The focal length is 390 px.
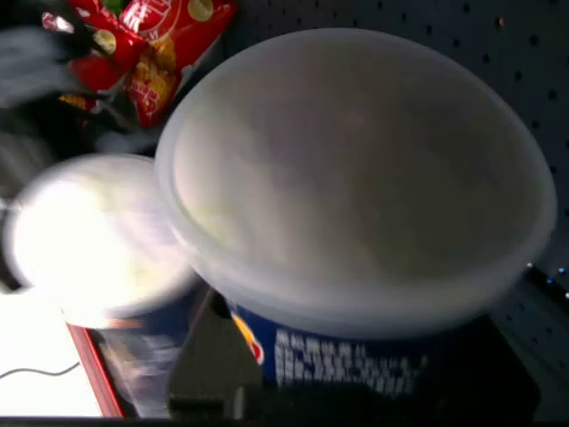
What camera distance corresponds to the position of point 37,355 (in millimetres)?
1189

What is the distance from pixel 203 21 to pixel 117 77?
0.12 m

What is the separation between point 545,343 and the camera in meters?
0.31

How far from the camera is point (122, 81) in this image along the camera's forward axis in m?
0.47

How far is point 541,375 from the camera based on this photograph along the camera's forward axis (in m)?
0.32

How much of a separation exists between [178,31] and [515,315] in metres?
0.46

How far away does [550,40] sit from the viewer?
22.2 centimetres

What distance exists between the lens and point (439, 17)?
27.5cm

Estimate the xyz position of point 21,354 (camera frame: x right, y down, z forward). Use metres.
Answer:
(-0.789, 0.423, 1.196)

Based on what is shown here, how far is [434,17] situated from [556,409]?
313 mm

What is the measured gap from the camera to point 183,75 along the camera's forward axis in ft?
1.66

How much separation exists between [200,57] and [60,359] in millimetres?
1081

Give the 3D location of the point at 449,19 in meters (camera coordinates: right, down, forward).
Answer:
(0.114, -0.134, 0.270)

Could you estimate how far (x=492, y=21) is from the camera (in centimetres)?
24.4

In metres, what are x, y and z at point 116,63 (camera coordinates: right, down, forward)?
(-0.188, -0.169, 0.445)

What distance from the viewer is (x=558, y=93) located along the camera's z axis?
0.23m
